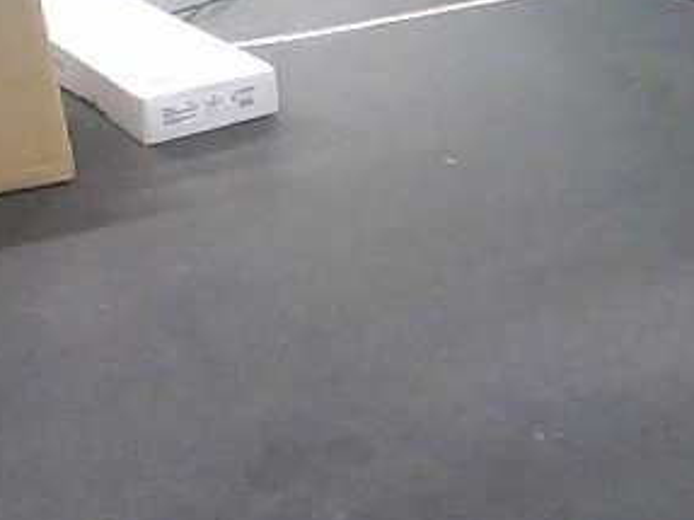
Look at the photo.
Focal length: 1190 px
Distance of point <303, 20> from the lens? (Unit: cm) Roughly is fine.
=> The camera is 150cm from point <303, 20>.
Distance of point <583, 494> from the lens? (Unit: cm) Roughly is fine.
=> The camera is 59cm from point <583, 494>.
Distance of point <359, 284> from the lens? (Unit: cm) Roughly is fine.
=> The camera is 82cm from point <359, 284>.
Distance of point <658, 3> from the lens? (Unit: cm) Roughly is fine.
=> The camera is 142cm from point <658, 3>.
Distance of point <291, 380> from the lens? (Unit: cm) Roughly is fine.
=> The camera is 70cm from point <291, 380>.
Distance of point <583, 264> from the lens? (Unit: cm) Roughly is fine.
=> The camera is 82cm from point <583, 264>.
